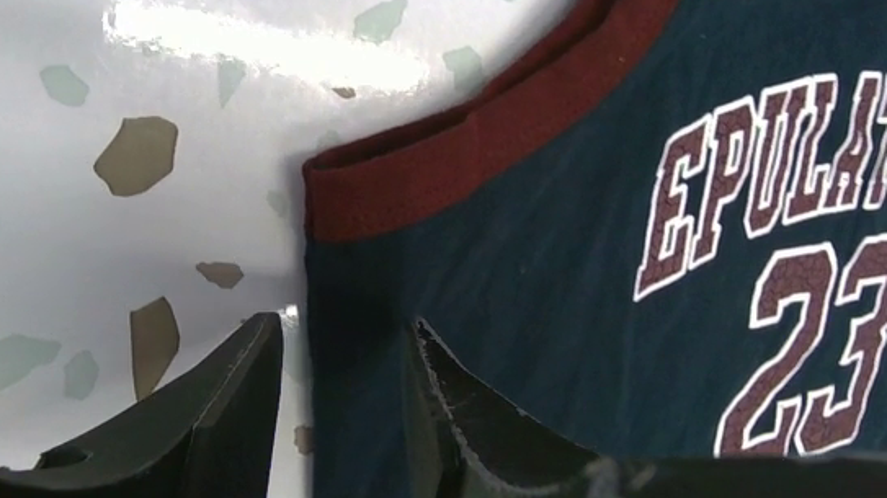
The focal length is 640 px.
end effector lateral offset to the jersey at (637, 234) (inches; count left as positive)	-3.5
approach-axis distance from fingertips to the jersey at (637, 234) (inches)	1.8
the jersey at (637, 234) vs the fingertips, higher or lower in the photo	higher
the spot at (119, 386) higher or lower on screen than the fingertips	lower
